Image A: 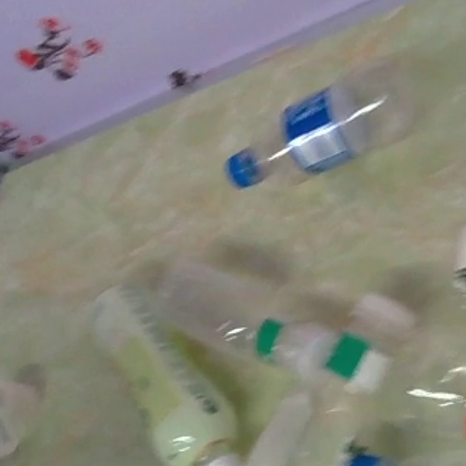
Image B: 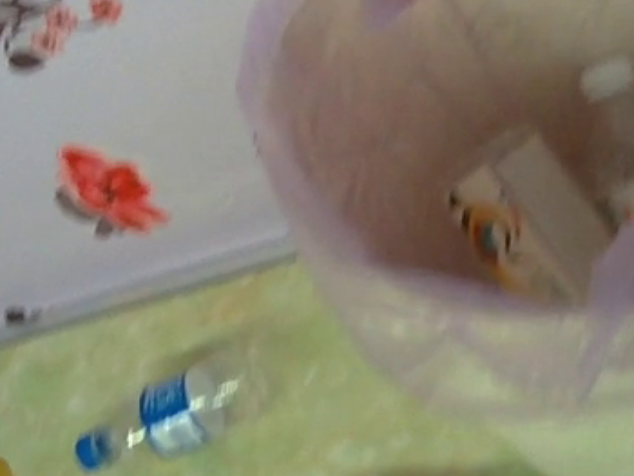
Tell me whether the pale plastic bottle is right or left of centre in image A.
right
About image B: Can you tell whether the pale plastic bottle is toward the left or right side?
left
